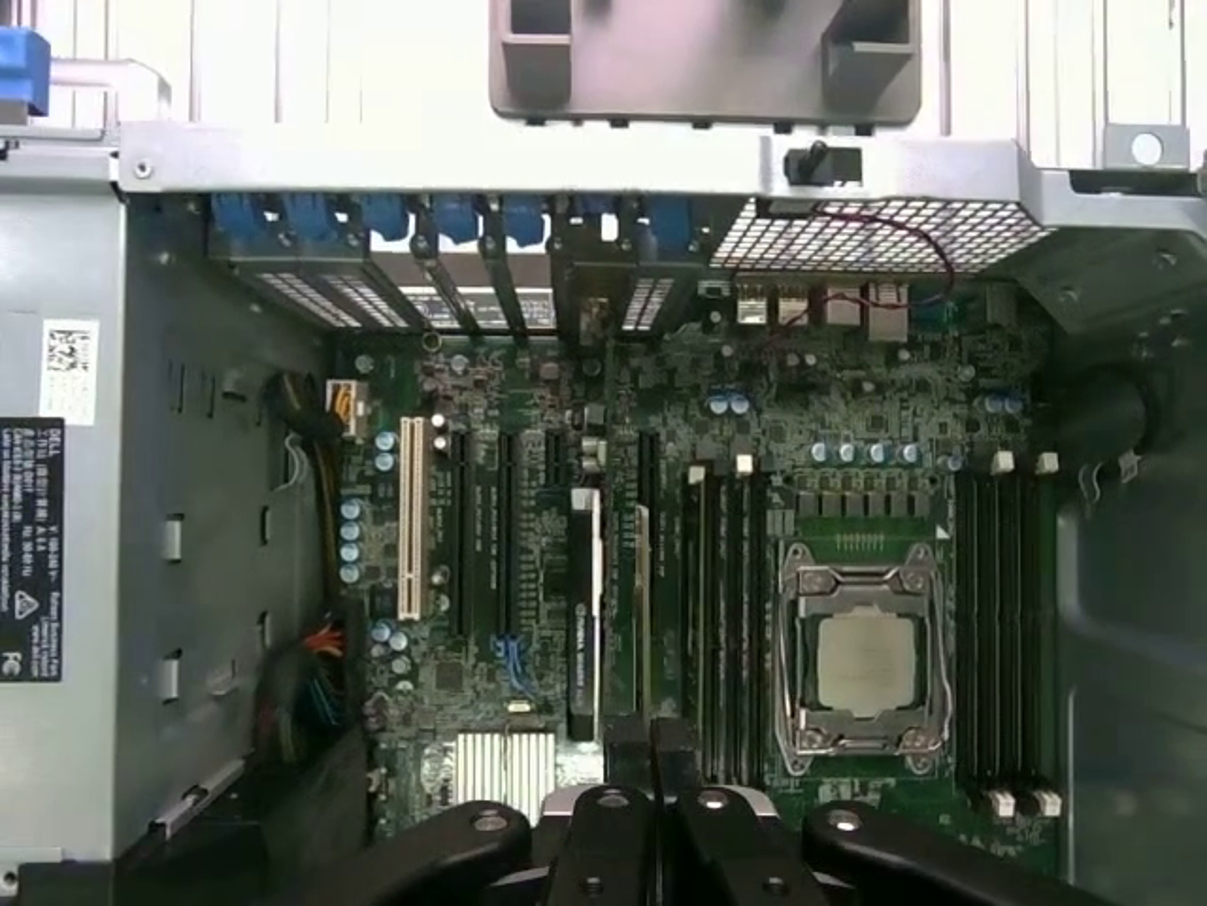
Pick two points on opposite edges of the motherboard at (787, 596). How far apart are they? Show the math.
Physical size ≈ 30.3 cm
Opposite edges: (369, 622), (1047, 580)
Size in pixels = √((1047 − 369)² + (622 − 580)²) = 679 px
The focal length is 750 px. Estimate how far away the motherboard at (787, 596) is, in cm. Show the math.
Distance = focal length × physical size ÷ size in pixels = 750 × 30.3 ÷ 679 = 33.5 cm
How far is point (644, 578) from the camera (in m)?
0.325
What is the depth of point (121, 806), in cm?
18.4
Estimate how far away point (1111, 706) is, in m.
0.305
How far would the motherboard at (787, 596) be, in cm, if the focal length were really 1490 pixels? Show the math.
Distance = focal length × physical size ÷ size in pixels = 1490 × 30.3 ÷ 679 = 66.5 cm
